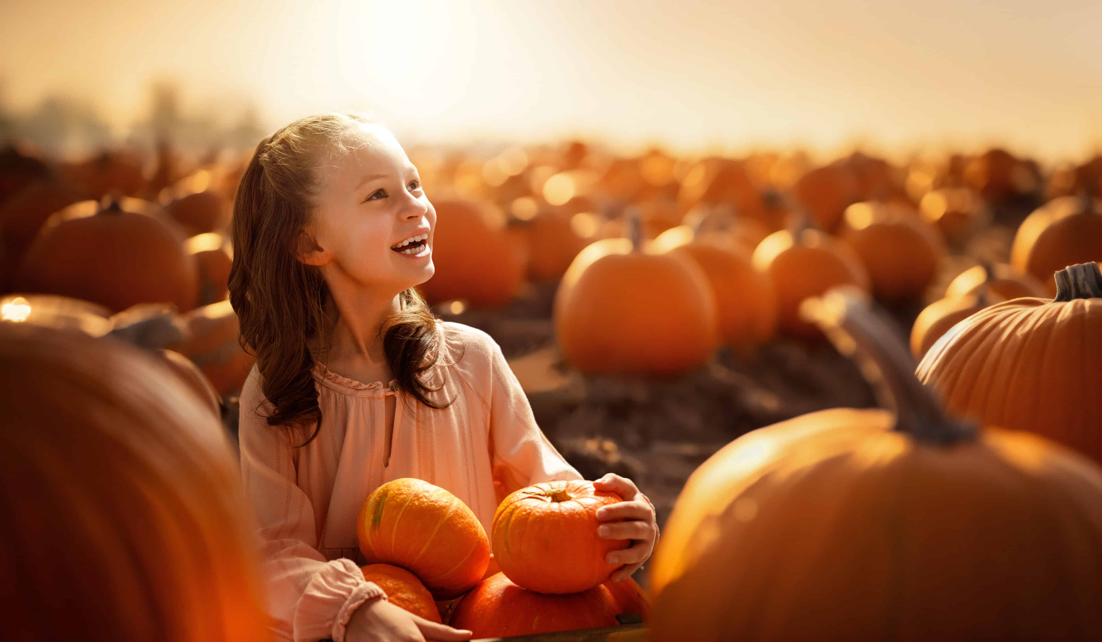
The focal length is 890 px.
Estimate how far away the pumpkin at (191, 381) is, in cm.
269.1
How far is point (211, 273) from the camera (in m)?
4.719
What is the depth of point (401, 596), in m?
1.548
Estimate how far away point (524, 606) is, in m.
1.583
